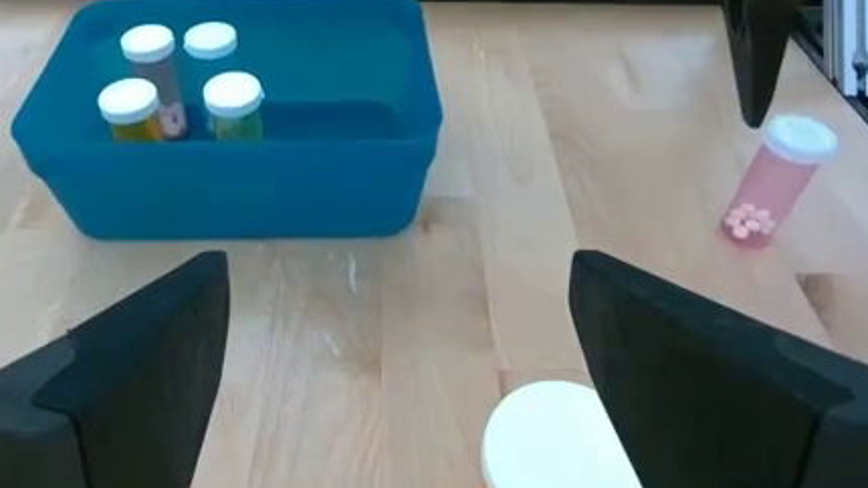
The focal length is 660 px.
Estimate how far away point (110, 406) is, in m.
0.065
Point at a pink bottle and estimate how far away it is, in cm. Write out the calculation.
Pixel: (774, 184)
Endpoints: (726, 236), (816, 119)
Span in the image = √((816 − 726)² + (236 − 119)²) = 148 px
Physical span ≈ 6.5 cm
Depth = focal length × physical span / span in the image = 660 × 6.5 / 148 = 29.0 cm
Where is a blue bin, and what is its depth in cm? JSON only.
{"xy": [239, 192], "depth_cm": 29.0}
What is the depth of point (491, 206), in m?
0.330
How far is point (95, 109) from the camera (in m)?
0.345
